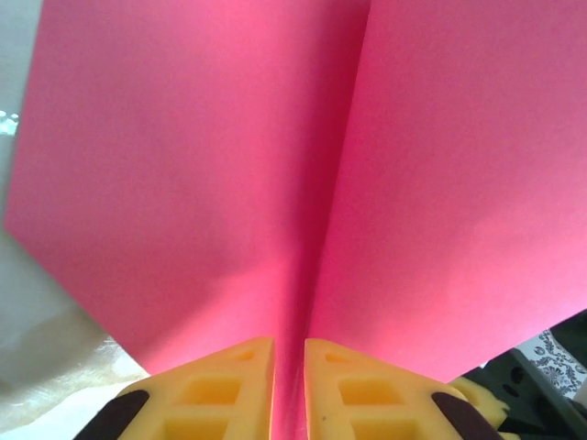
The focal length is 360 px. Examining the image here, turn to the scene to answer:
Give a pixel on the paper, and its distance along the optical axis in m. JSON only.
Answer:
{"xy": [183, 165], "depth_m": 0.079}

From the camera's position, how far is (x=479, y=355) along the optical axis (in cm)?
10.4

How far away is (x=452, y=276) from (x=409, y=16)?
0.065 metres

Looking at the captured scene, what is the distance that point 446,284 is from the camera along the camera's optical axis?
0.096 meters

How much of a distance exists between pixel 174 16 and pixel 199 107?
17 millimetres

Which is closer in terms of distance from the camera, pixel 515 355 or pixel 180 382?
pixel 180 382

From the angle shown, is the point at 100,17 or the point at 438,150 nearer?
the point at 100,17

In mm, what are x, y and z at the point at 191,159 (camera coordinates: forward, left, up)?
(79, 21, 14)

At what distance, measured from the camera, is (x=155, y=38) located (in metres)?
0.068

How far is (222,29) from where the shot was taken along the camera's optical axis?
7.3cm

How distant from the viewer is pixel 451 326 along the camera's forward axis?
10.0 cm

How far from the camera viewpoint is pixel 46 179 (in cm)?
7.0

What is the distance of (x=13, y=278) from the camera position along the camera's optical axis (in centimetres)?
7.4

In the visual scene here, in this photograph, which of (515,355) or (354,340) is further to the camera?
(515,355)

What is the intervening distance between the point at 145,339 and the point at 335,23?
8.9 cm

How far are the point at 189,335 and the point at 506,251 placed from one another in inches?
3.28

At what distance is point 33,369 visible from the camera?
0.082m

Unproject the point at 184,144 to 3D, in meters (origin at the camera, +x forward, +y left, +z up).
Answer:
(0.077, 0.022, 0.017)
